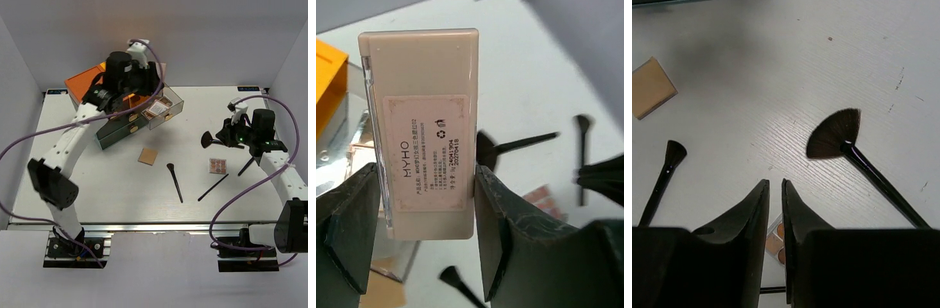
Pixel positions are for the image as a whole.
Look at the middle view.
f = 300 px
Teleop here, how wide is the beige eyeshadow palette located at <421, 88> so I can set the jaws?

44 millimeters

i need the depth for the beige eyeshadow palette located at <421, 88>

118 millimeters

